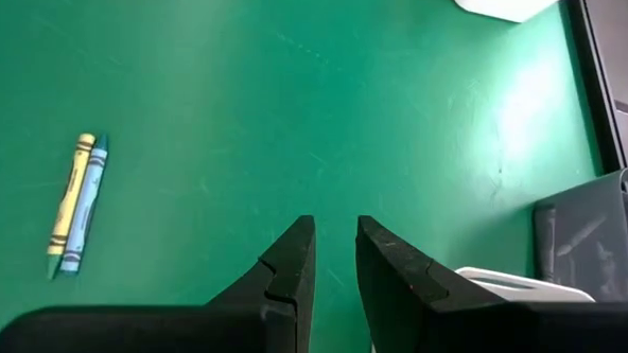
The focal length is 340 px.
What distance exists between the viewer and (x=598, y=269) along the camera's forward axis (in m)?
0.28

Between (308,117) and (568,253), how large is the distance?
26.1 cm

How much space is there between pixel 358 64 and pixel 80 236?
25.9 cm

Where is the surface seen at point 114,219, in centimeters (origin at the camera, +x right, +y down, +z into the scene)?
(-12.7, 2.8, 21.5)

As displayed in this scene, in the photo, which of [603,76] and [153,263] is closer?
[153,263]

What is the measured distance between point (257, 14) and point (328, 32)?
0.220 ft

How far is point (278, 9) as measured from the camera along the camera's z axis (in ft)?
1.01

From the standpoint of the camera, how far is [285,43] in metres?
0.30

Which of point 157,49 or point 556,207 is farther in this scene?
point 556,207

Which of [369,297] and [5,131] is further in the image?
[5,131]

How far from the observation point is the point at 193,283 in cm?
22.1

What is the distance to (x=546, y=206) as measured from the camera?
339 millimetres

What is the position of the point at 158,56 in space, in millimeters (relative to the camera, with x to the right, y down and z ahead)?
(-117, -90, 255)

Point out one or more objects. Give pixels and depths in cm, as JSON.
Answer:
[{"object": "green table", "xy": [237, 84], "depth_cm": 27.2}]

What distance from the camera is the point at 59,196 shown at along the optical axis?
208mm

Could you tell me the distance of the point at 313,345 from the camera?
9.35 inches

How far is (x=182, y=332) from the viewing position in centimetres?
3.3

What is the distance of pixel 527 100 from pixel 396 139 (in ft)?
0.65
